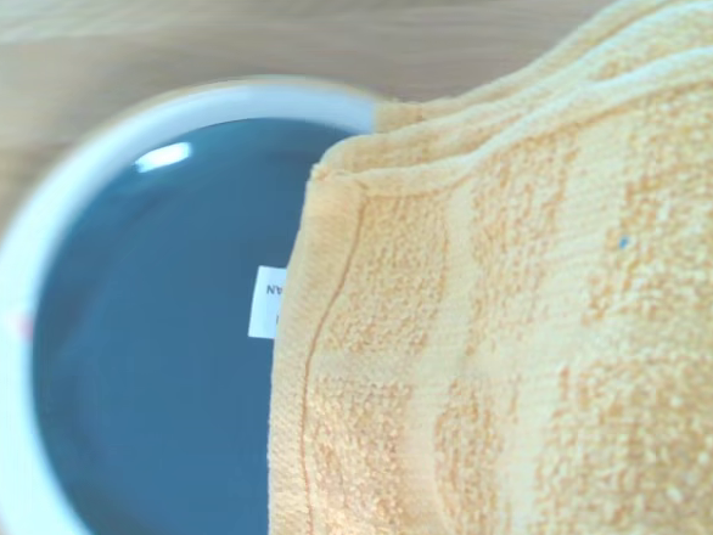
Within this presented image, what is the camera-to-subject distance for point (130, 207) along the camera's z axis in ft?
0.958

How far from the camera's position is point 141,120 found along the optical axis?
289mm

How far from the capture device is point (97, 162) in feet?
0.949

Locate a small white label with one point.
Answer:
[268, 302]

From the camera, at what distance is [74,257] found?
29.2cm

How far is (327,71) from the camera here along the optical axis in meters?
0.305

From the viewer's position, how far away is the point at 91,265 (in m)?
0.292

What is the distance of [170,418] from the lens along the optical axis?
285mm

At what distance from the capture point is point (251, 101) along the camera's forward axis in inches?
11.30
